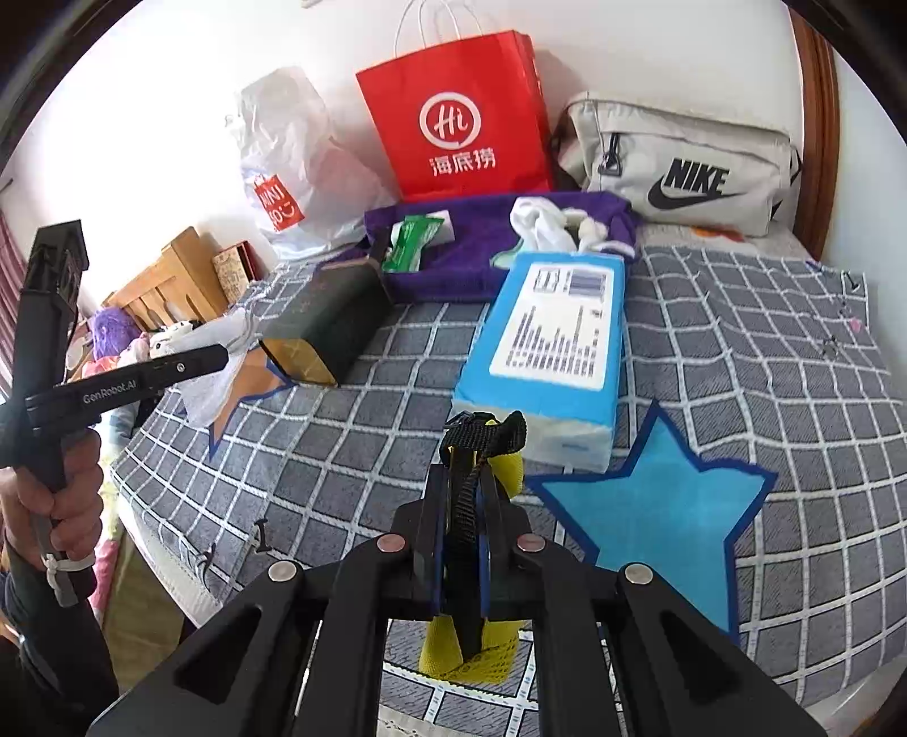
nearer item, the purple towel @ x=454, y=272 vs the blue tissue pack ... blue tissue pack
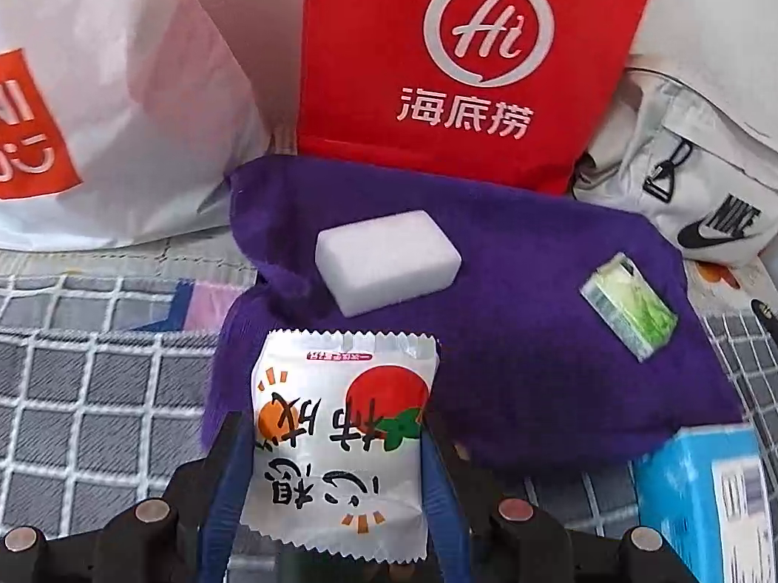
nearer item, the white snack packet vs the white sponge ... white snack packet
